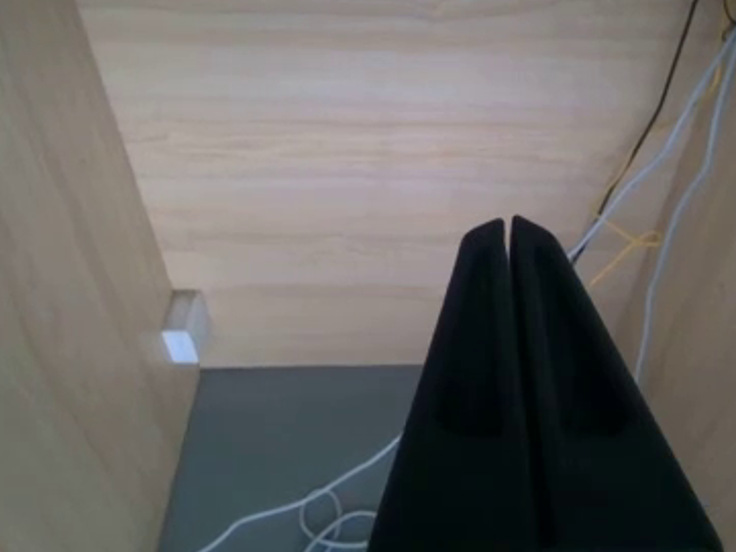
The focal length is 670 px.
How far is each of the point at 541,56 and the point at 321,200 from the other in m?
0.346

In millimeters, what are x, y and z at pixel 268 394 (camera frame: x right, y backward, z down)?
(-161, -1169, 197)

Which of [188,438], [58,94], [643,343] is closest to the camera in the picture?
[58,94]

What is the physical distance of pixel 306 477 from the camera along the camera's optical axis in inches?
42.33

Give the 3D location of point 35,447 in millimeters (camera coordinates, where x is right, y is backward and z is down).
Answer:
(-313, -706, 164)

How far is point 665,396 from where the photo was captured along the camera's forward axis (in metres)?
0.900

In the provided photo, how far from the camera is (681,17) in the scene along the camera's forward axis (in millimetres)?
728

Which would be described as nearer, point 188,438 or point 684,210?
point 684,210

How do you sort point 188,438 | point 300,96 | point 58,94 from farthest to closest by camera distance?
point 188,438 > point 300,96 > point 58,94

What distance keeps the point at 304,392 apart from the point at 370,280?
244 millimetres

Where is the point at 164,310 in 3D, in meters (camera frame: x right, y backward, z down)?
(-0.285, -1.024, 0.051)

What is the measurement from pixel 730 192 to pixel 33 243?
0.727 metres

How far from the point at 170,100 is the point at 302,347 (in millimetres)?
478

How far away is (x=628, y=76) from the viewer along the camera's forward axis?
2.569ft

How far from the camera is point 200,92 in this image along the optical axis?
0.830 m

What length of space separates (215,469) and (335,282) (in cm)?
33.9

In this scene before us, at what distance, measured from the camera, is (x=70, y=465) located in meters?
0.772

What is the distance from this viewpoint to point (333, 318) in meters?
1.115

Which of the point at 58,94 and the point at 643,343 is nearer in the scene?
the point at 58,94

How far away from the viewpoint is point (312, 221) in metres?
0.968

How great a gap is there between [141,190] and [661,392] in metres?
0.748

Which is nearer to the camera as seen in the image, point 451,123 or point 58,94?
point 58,94

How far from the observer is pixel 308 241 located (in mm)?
998
